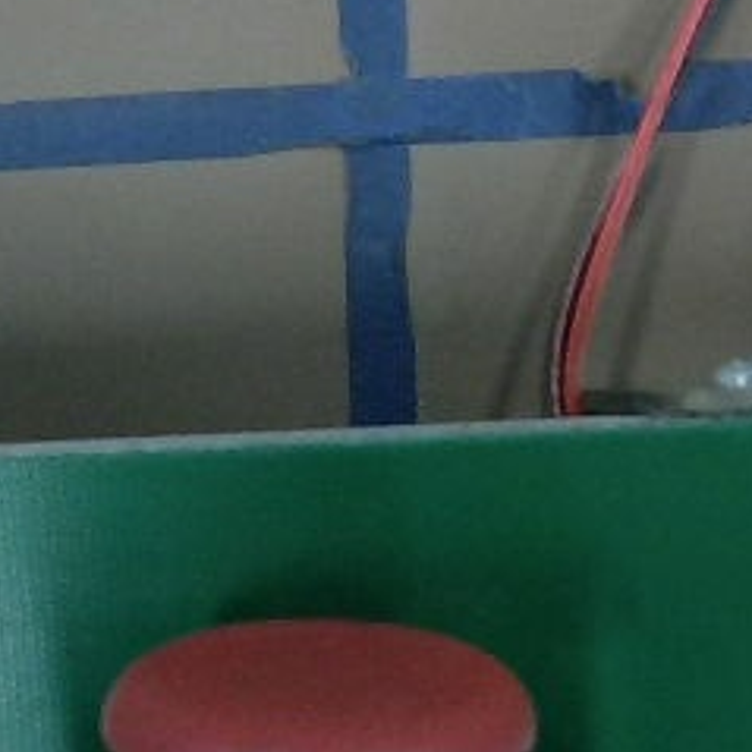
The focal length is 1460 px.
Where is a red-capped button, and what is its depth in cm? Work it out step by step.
Location: (300, 731)
Edges: (105, 734), (533, 734)
Span in the image = 533 - 105 = 428 px
Physical span: about 4.1 cm
Depth = focal length * physical span / span in the image = 1460 * 4.1 / 428 = 14.0 cm
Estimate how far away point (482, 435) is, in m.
0.15
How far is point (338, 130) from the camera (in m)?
0.22
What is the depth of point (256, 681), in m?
0.14
